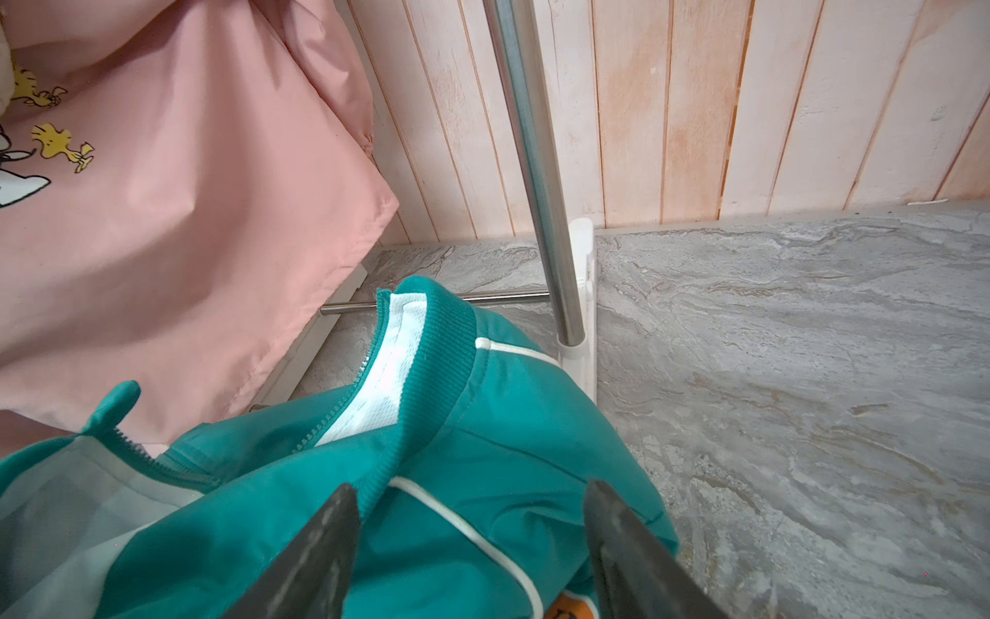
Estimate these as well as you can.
Question: what's the forward distance to the teal jacket from the fingertips along the gripper's pointing direction
1. 76mm 2. 47mm
Answer: 2. 47mm

Question: How far is the teal jacket displaced sideways from the gripper fingers? Answer in millimetres.
Answer: Left: 7mm.

